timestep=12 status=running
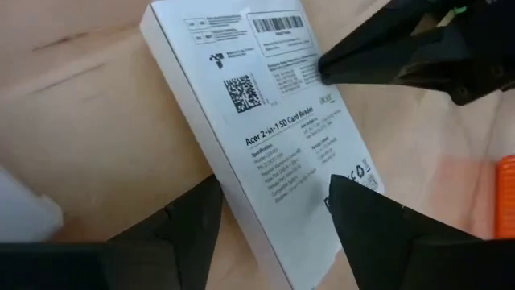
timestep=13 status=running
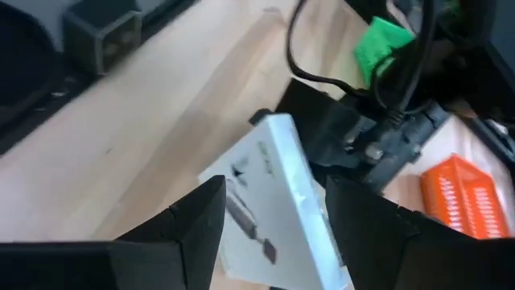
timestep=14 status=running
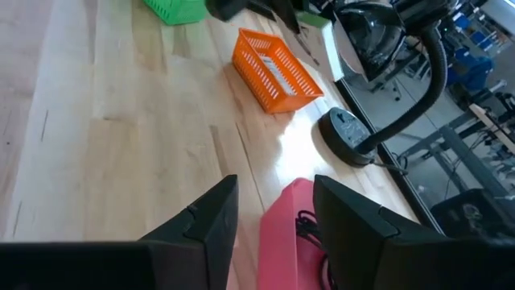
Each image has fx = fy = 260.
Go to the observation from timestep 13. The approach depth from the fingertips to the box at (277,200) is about 2 cm.
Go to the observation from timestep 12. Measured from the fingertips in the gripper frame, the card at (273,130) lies 0 cm left, 2 cm up and 1 cm forward.
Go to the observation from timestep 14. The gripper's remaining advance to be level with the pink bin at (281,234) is 10 cm.
